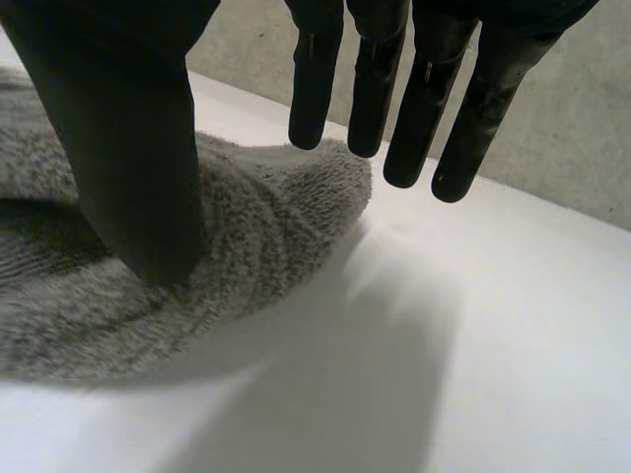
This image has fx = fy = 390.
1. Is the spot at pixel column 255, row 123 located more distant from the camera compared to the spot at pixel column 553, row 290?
Yes.
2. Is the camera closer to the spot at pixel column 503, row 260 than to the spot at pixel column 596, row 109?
Yes.
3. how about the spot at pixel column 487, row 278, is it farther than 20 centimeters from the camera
Yes.
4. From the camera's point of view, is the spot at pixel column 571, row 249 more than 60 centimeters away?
No.
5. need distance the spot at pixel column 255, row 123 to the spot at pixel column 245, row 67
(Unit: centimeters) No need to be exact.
About 20 centimeters.
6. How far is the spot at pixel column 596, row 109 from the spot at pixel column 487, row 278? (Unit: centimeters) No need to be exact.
About 32 centimeters.
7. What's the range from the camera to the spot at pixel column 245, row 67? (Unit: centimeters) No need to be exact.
About 72 centimeters.
